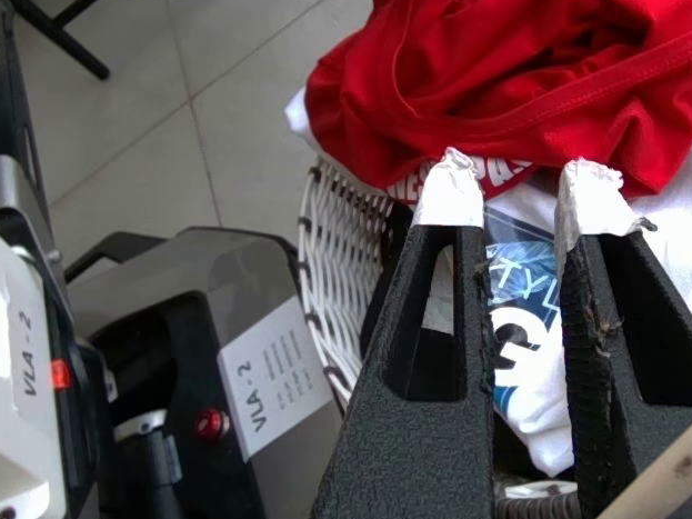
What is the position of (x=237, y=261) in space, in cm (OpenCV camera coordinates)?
(-9.6, 0.1, 68.5)

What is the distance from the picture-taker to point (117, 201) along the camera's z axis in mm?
1296

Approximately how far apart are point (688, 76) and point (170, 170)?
101.6cm

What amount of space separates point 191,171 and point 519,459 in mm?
916

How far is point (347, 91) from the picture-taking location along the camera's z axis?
0.415 meters

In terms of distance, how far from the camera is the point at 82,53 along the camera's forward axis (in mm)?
1443

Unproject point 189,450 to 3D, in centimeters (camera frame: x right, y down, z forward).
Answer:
(-12.9, 16.1, 65.2)

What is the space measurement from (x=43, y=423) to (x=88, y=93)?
3.756 ft

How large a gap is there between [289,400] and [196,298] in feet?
0.538

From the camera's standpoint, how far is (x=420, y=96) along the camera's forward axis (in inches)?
15.47

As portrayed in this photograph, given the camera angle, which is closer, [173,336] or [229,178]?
[173,336]

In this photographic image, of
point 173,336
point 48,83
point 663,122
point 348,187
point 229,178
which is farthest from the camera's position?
point 48,83

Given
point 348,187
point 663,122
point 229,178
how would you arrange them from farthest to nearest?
1. point 229,178
2. point 348,187
3. point 663,122

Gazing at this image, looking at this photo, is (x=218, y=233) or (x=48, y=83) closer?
(x=218, y=233)

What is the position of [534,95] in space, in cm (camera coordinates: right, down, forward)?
(10.1, -8.8, 36.9)

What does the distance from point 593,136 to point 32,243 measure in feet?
1.377

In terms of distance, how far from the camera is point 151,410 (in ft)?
2.387

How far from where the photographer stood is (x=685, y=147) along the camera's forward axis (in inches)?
13.88

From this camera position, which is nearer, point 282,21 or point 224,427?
point 224,427

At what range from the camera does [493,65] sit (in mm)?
375

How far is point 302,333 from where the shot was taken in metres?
0.605

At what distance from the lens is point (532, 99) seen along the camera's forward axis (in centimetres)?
37.0

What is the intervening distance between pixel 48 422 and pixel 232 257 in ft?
0.837
